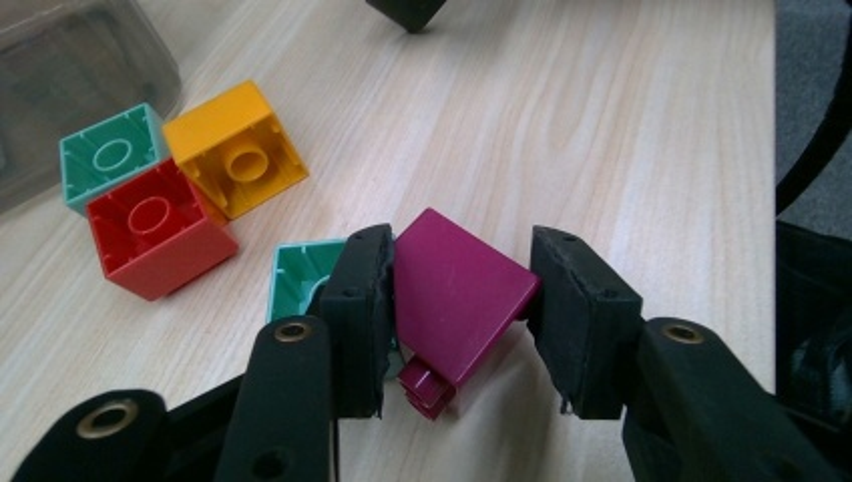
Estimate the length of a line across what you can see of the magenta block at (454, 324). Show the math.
Physical span ≈ 2.6 cm
Endpoints: (394, 276), (487, 350)
Span in the image = √((487 − 394)² + (350 − 276)²) = 119 px
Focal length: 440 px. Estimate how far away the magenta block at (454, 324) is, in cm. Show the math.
Distance from the camera = focal length × physical span ÷ span in the image = 440 × 2.6 ÷ 119 = 9.6 cm
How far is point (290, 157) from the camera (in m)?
0.149
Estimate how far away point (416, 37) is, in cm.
18.6
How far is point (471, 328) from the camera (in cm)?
8.7
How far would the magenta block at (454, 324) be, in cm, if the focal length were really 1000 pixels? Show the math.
Distance from the camera = focal length × physical span ÷ span in the image = 1000 × 2.6 ÷ 119 = 21.8 cm
